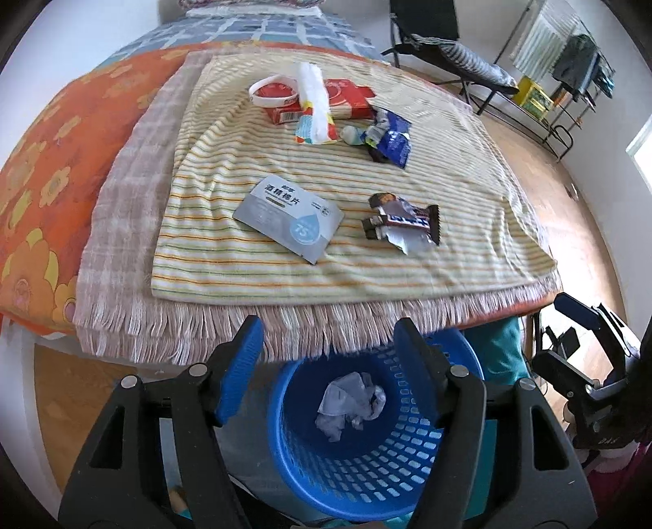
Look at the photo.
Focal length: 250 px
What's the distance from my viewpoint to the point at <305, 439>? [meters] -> 0.344 m
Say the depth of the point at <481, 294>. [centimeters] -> 23.0 cm
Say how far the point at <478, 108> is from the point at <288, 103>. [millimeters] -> 1939 mm
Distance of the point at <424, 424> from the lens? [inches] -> 11.7 in
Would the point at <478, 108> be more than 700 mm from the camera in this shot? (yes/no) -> yes
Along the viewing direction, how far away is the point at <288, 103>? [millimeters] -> 239 mm
